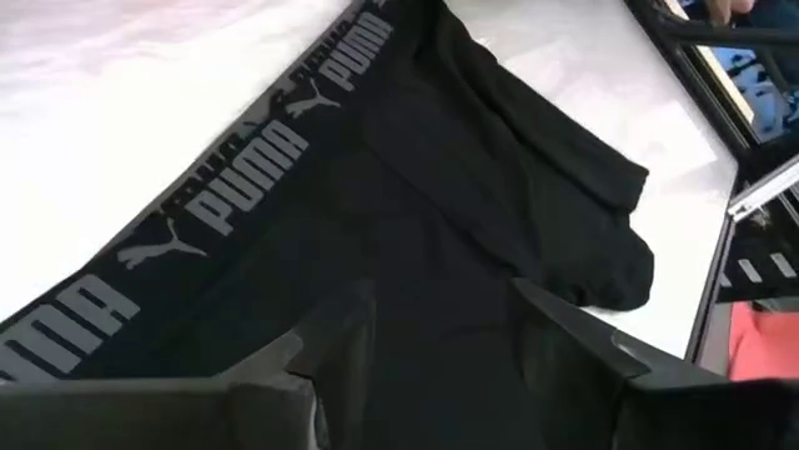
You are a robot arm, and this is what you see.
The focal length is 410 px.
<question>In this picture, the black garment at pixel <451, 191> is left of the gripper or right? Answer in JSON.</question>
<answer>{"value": "right"}</answer>
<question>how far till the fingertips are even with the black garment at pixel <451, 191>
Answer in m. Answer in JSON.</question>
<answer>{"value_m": 0.195}</answer>
